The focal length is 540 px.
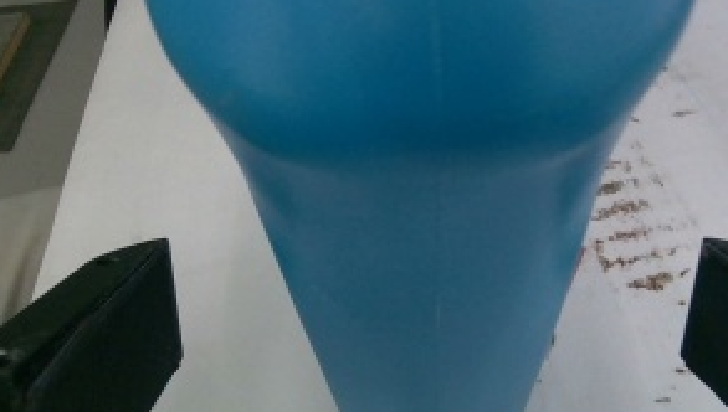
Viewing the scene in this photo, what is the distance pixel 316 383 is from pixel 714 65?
9.56 inches

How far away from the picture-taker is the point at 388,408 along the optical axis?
10.9 centimetres

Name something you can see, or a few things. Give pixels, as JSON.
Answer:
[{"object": "bottle", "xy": [426, 179]}]

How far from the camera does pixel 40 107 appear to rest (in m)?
1.30

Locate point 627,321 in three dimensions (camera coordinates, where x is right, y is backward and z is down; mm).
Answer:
(94, -188, 41)

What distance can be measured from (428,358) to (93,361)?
0.05m

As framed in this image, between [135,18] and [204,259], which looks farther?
[135,18]

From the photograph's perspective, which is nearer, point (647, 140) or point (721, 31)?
point (647, 140)

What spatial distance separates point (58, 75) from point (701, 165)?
149.0 centimetres

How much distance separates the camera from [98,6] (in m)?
1.54

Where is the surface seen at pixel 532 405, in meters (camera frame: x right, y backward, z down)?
(0.056, -0.174, 0.066)

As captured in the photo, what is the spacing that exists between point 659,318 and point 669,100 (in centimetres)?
11.7

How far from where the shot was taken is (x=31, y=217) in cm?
41.6

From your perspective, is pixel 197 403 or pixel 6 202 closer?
pixel 197 403

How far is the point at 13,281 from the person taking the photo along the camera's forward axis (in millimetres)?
392

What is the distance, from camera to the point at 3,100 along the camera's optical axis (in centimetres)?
132.8

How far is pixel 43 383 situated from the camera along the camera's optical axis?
60 millimetres

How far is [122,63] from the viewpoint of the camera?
0.31 m
